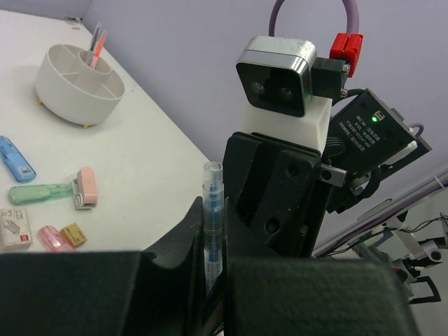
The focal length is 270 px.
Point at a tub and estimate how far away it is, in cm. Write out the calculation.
Location: (78, 78)
Edges: (63, 117), (88, 66)
Size in the image = √((88 − 63)² + (117 − 66)²) = 57 px
Real size ≈ 10.8 cm
Depth = focal length × real size / size in the image = 270 × 10.8 / 57 = 51.2 cm
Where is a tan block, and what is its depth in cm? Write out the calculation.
Location: (72, 234)
Edges: (67, 226), (80, 245)
Size in the image = √((80 − 67)² + (245 − 226)²) = 23 px
Real size ≈ 3.4 cm
Depth = focal length × real size / size in the image = 270 × 3.4 / 23 = 39.9 cm
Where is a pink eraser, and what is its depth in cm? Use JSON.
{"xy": [86, 187], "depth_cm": 43.6}
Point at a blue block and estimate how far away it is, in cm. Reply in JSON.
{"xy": [15, 157], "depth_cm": 40.9}
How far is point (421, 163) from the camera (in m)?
0.68
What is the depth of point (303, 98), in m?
0.15
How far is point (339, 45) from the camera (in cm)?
15.2
